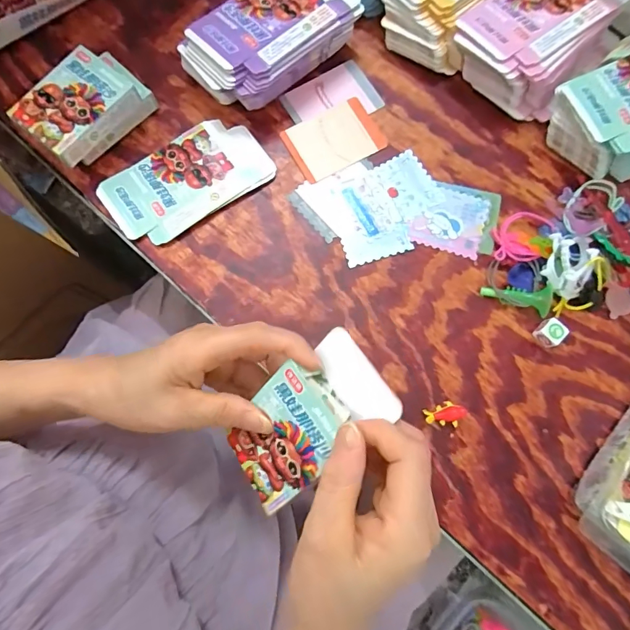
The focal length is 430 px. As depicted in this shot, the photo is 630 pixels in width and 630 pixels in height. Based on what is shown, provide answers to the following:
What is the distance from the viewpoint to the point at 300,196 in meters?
0.407

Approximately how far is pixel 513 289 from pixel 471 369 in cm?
8.0

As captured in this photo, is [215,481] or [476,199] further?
[476,199]

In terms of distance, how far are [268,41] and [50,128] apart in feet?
0.672

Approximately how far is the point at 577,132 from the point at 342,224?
8.97 inches

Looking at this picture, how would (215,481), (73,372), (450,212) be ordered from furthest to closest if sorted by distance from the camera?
(450,212)
(215,481)
(73,372)

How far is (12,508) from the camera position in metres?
0.205

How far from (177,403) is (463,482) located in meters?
0.245

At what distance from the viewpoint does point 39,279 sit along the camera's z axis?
1.818ft

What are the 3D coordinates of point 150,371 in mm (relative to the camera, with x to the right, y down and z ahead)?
(-100, 34, 257)

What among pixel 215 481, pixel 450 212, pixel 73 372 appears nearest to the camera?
pixel 73 372

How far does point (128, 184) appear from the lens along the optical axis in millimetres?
402

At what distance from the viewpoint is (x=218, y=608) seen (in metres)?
0.301

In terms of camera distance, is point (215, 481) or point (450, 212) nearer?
point (215, 481)

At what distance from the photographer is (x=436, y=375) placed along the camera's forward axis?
0.373m

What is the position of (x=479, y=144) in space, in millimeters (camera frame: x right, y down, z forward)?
(162, -168, 420)

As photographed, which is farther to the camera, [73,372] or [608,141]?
[608,141]

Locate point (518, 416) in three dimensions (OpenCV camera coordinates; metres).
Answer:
(0.175, 0.087, 0.366)

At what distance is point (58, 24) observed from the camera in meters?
0.443

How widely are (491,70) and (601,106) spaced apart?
101mm

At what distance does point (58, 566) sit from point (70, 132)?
336mm

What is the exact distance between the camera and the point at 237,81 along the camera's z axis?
381mm

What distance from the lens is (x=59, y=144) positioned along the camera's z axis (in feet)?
1.196
